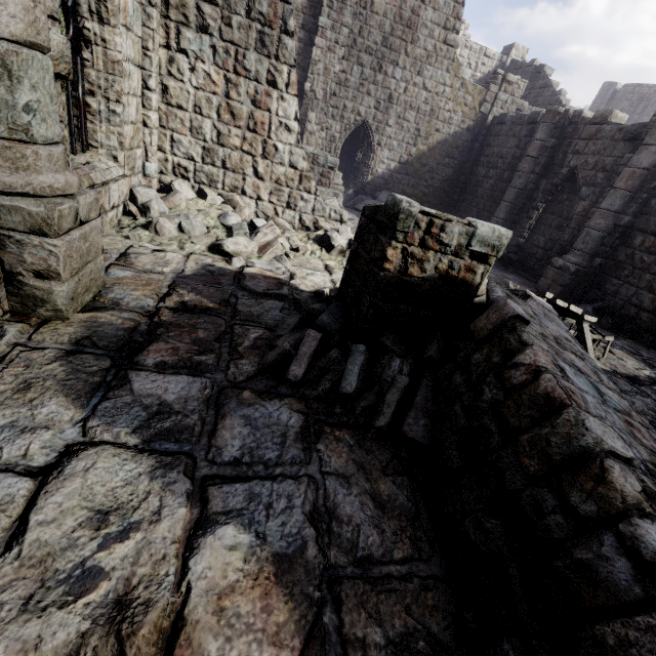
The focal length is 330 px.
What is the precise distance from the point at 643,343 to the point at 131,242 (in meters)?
13.0

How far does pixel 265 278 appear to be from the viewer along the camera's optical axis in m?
6.15

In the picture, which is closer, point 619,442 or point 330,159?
point 619,442

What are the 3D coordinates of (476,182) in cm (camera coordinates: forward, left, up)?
(1742, -787, 770)

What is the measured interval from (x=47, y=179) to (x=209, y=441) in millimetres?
2897

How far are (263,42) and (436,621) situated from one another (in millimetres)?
9306

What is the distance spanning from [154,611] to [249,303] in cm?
383

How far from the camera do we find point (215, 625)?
179cm

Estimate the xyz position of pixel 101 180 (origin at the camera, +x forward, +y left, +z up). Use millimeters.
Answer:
(5508, 3795, 2470)

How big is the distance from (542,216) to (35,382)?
1630 cm

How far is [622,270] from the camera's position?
10.0m

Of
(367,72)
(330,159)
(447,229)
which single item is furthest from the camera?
(367,72)

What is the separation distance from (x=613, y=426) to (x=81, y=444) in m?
3.84

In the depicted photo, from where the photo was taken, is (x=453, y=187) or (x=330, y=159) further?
(x=453, y=187)

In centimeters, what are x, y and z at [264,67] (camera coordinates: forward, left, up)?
(699, 134, 556)

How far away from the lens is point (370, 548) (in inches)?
93.4

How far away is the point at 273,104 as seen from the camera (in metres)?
7.34

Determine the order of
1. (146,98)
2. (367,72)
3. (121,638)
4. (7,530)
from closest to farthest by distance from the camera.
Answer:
1. (121,638)
2. (7,530)
3. (146,98)
4. (367,72)

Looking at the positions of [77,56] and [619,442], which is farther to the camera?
[77,56]

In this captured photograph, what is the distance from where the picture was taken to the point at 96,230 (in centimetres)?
391

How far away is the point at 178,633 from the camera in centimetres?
173

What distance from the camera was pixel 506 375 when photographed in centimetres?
272

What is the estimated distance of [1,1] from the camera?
2.49 m
